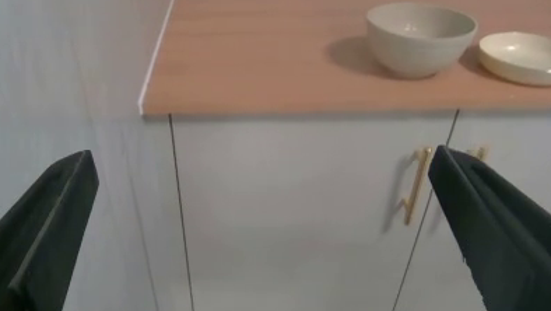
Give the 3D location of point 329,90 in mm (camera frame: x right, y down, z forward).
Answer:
(67, -83, 600)

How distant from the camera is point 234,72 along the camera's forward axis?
62.9cm

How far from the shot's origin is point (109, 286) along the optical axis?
0.418 m

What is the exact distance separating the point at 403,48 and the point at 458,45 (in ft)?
0.213

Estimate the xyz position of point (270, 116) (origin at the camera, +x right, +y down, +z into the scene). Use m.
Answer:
(-0.008, -0.049, 0.589)

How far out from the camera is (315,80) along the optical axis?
62.1 cm

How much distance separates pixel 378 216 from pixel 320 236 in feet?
0.314

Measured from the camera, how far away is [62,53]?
31.5 cm

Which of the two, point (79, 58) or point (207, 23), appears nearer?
point (79, 58)

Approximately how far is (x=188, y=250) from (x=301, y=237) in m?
0.186

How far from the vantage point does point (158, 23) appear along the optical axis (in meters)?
0.723

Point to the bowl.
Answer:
(421,37)

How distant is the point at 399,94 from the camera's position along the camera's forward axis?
23.63 inches

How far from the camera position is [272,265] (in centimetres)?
77.1

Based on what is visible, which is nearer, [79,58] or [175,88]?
[79,58]

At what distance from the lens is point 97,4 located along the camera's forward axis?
0.401 metres

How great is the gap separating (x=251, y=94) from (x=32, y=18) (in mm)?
328

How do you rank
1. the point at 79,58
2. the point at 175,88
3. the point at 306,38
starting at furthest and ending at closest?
the point at 306,38
the point at 175,88
the point at 79,58
